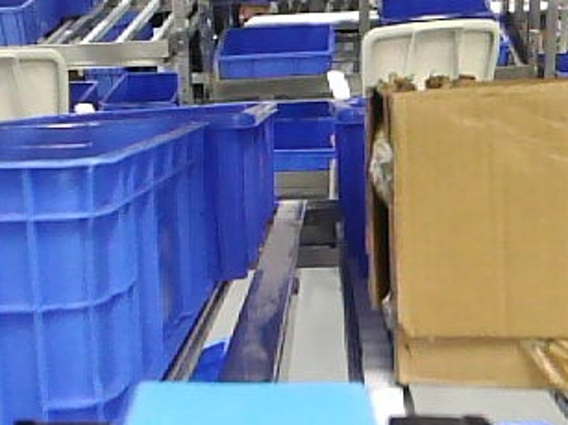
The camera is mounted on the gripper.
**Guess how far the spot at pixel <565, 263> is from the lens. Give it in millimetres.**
About 534 millimetres

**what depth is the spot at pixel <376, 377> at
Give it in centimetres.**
About 57.8 centimetres

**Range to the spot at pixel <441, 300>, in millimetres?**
About 558 millimetres

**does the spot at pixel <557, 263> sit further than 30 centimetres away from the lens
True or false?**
True

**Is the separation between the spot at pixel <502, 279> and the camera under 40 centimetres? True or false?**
False

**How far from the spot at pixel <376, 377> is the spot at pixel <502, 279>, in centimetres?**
About 10.2 centimetres

